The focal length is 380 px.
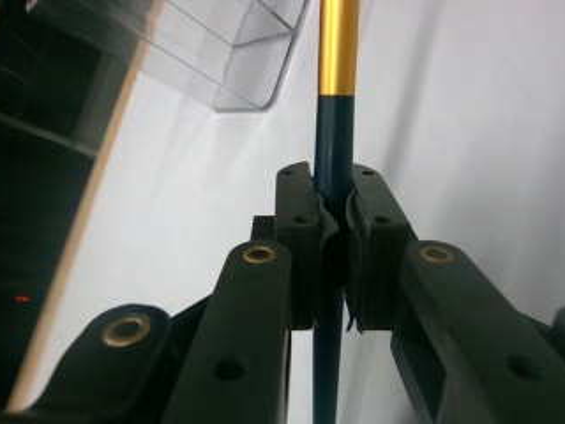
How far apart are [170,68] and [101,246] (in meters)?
0.193

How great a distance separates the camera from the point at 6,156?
52.30 inches

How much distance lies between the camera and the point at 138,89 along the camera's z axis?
1.137 ft

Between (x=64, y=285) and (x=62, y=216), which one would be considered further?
(x=62, y=216)

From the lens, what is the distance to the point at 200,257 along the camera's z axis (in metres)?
0.213

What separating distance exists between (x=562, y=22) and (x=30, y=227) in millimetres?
1573

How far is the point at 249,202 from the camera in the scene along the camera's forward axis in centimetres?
19.4

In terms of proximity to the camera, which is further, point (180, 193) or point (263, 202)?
point (180, 193)

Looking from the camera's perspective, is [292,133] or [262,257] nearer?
[262,257]

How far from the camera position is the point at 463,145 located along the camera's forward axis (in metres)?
0.122

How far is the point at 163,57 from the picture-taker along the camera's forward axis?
0.558 feet

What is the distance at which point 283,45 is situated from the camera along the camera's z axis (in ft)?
0.638

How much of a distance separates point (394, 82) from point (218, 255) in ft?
0.392

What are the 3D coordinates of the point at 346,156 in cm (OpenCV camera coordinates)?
(1.5, -1.3, 8.9)

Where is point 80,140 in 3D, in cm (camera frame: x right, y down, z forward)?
(-77.8, -27.6, 150.4)

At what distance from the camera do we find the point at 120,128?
0.353 meters

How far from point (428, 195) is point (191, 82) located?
0.423 ft
